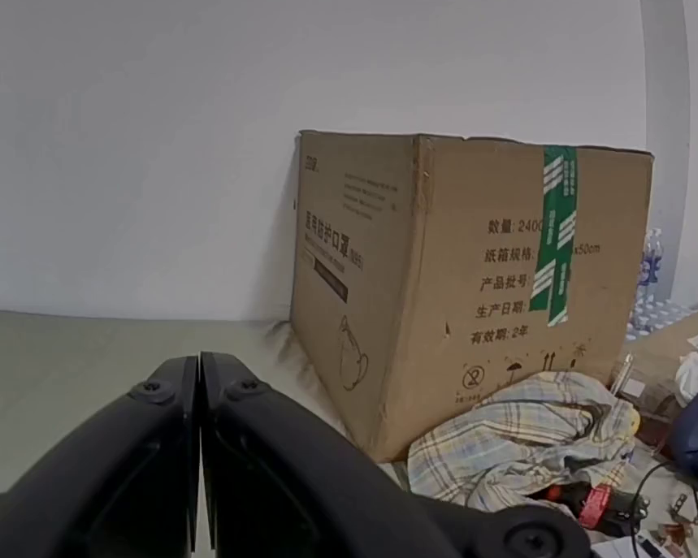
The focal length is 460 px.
The z-distance from the camera to the point at (67,273) is 1021 mm.
The z-distance from the camera to the point at (550,10) is 1309 mm.
The z-distance from the camera to the point at (315,99) is 1113 mm.
The z-distance from the camera to the point at (164,109) is 985 mm.
The z-distance from the camera to the point at (496,224) is 655 mm.
The z-distance from the camera to the point at (435,311) is 662 mm.
